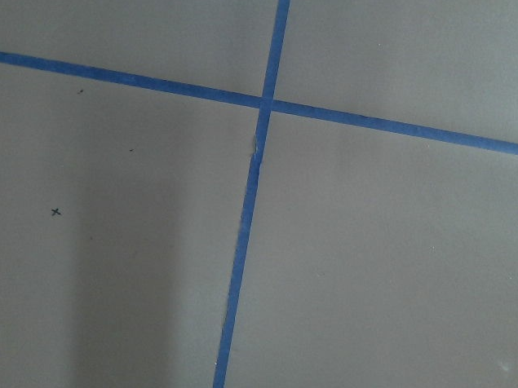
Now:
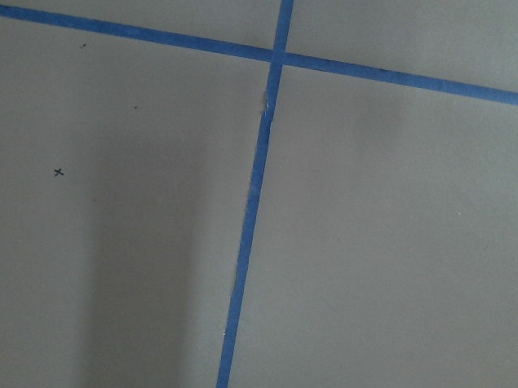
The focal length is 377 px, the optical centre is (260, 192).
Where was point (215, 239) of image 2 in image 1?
[207, 274]
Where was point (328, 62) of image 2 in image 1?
[313, 109]
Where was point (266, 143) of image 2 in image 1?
[255, 183]
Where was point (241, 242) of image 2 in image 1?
[231, 277]
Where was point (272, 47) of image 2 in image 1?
[260, 95]
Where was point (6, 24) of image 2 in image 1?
[4, 69]
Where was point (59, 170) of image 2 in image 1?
[56, 210]
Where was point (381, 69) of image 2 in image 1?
[361, 116]
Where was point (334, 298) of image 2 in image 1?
[319, 328]
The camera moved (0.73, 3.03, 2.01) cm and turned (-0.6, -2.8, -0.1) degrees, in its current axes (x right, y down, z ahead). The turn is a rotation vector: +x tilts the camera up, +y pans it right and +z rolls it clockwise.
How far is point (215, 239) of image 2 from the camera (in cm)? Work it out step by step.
In image 1: (207, 274)
Lens distortion: small
Corrected for the turn = (207, 274) rotated by (0.6, 2.8, 0.1) degrees = (226, 269)
Parallax in y = 269 - 239 = 30 px
Pixels from centre = 269 - 192 = 77 px
Depth = (focal length × move down - pixels from centre × move ahead) / parallax = (377 × 3.03 - 77 × 2.01) / 30 = (1142.31 - 154.77) / 30 = 987.54 / 30 = 32.9 cm
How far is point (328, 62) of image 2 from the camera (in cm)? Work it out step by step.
In image 1: (313, 109)
Lens distortion: small
Corrected for the turn = (313, 109) rotated by (0.6, 2.8, 0.1) degrees = (332, 104)
Parallax in y = 104 - 62 = 42 px
Pixels from centre = 104 - 192 = -88 px
Depth = (focal length × move down - pixels from centre × move ahead) / parallax = (377 × 3.03 - (-88) × 2.01) / 42 = (1142.31 - (-176.88)) / 42 = 1319.19 / 42 = 31.4 cm
